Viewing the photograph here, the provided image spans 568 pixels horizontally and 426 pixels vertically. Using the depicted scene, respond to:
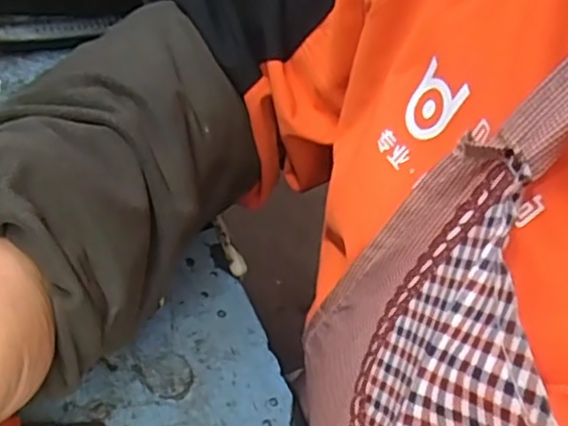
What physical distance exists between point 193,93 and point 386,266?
0.480 ft

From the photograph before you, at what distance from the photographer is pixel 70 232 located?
24.4cm

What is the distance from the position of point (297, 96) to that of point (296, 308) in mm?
997

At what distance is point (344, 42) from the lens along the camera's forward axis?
31.3 centimetres

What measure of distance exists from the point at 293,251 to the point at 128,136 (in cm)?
106.1

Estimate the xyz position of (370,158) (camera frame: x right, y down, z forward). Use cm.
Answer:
(3.2, -2.0, 26.5)

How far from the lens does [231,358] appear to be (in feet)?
1.134

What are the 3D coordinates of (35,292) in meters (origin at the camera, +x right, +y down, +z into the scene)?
(-0.086, 0.028, 0.221)

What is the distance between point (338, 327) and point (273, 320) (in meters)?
1.044

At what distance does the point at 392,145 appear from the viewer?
25.5cm

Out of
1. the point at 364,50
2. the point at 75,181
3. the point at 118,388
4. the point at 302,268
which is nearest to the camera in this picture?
the point at 75,181

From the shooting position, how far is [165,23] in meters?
0.370

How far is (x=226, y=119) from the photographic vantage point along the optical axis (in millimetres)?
347

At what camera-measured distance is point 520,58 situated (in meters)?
0.217

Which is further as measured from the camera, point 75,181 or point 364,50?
point 364,50

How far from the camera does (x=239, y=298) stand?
36.8 cm

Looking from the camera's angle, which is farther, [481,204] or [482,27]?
[482,27]

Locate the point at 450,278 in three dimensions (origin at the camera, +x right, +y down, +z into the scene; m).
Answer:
(0.049, 0.021, 0.209)

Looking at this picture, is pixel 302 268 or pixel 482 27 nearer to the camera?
pixel 482 27

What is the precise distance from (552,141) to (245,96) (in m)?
0.196

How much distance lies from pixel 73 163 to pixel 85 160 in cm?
1.0

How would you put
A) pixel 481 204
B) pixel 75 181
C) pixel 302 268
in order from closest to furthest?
pixel 481 204 → pixel 75 181 → pixel 302 268

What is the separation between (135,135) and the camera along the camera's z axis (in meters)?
0.298
